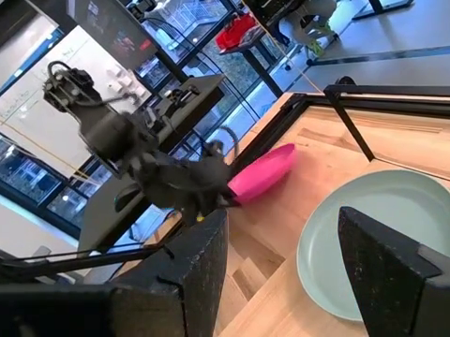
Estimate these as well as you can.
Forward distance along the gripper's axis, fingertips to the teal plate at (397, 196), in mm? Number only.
243
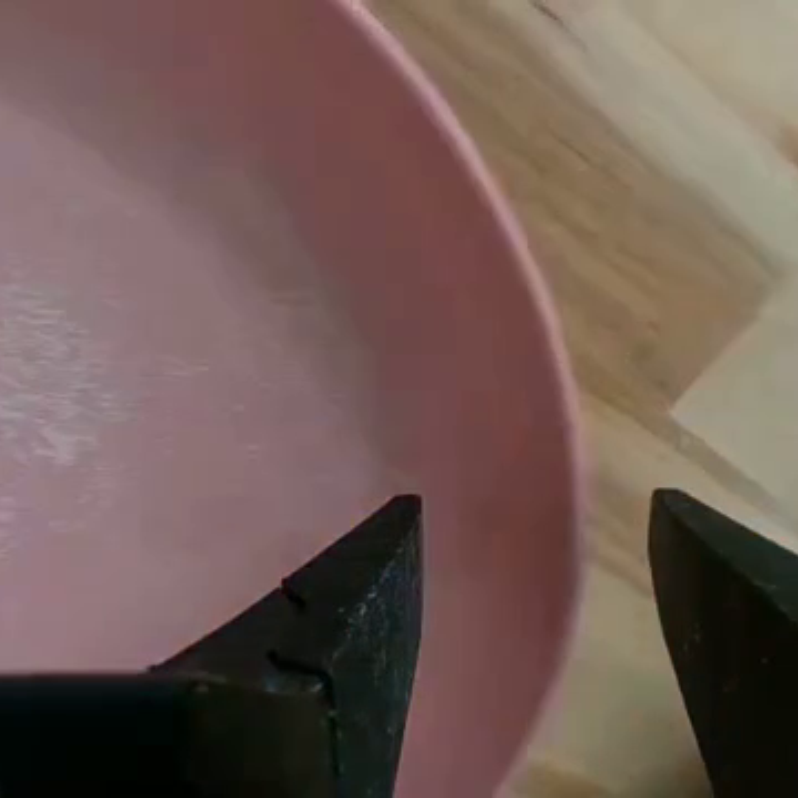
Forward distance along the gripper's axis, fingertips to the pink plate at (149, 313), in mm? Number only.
34
